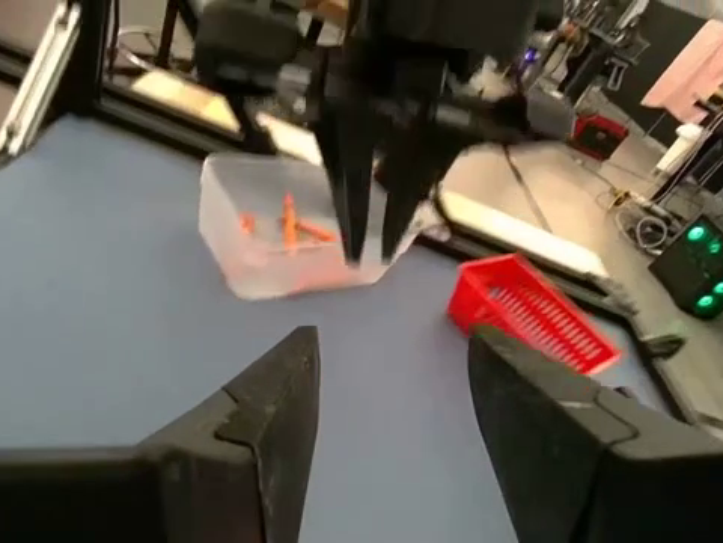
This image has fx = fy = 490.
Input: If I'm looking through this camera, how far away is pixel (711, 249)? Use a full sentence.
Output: Pixel (711, 249) lies at roughly 297.1cm from the camera.
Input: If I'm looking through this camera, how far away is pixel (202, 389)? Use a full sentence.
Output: Pixel (202, 389) lies at roughly 33.3cm from the camera.
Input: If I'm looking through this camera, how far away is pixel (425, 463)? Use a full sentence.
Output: Pixel (425, 463) lies at roughly 36.3cm from the camera.
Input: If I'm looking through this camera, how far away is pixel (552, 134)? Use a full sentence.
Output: Pixel (552, 134) lies at roughly 25.6cm from the camera.
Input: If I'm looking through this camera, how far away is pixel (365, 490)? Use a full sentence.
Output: Pixel (365, 490) lies at roughly 32.6cm from the camera.
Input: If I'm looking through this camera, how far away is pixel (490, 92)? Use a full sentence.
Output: Pixel (490, 92) lies at roughly 25.0cm from the camera.
